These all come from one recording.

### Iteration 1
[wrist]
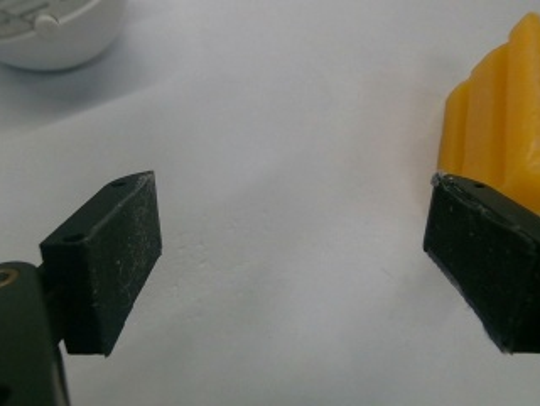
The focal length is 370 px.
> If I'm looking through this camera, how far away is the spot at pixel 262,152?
Close to 0.207 metres.
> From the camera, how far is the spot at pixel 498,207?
It's about 0.084 metres away.
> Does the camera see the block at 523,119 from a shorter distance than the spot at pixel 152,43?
Yep
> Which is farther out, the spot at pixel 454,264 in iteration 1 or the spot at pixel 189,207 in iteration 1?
The spot at pixel 189,207 in iteration 1 lies farther out.
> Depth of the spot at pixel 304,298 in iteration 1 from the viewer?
Roughly 0.177 metres.

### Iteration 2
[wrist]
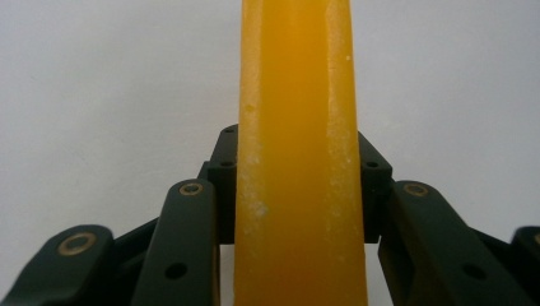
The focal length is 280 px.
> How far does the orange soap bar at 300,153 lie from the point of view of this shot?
It's 0.072 metres away.
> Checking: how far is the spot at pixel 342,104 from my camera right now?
Roughly 0.076 metres.
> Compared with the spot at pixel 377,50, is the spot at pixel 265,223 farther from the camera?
Nope
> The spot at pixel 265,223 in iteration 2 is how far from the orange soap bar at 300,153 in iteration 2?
I'd say 0.020 metres.
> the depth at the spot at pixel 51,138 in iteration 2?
0.135 metres.
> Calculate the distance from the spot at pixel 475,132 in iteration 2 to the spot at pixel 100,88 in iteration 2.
roughly 0.206 metres
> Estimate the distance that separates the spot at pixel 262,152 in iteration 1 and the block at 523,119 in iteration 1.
My estimate is 0.126 metres.
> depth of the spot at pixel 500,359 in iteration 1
Looks like 0.183 metres.
